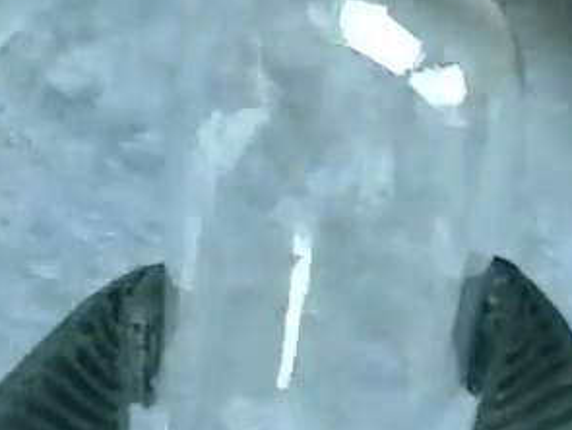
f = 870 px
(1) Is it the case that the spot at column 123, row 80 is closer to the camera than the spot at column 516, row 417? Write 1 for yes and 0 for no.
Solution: 0
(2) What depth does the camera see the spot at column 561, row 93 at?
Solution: ~7.7 inches
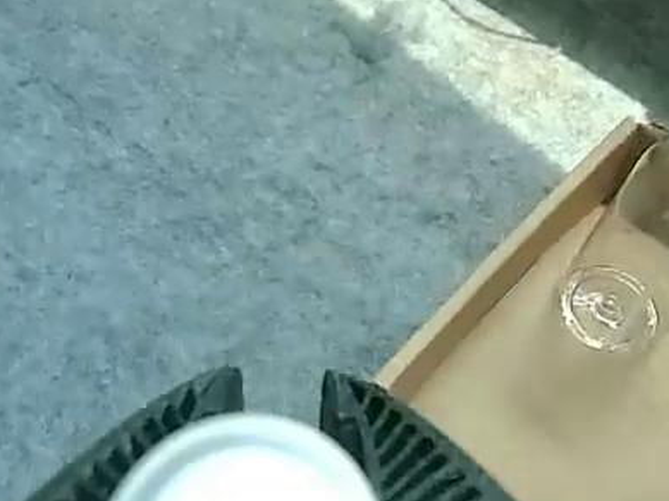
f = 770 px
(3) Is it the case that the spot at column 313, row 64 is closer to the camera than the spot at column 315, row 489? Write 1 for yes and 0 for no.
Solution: 0
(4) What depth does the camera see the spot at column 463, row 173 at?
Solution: ~12.9 inches
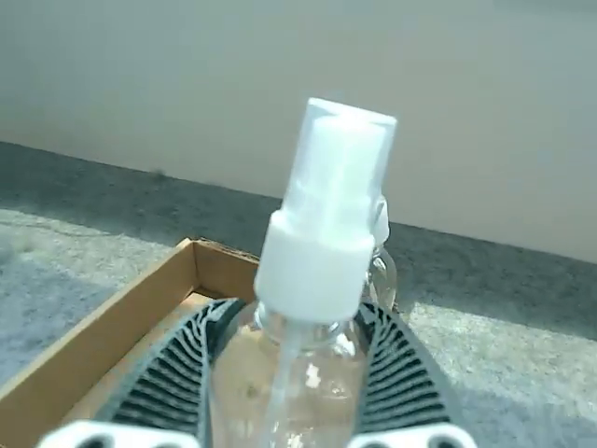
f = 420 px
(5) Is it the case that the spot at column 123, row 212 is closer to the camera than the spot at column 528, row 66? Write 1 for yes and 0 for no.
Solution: 0
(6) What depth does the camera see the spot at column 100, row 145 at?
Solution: ~17.5 inches
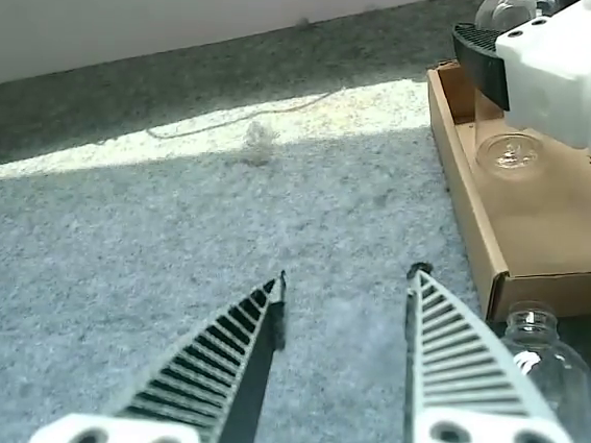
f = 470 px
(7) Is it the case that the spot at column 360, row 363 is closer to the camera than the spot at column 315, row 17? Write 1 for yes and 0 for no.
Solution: 1
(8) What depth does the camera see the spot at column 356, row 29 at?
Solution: ~16.0 inches
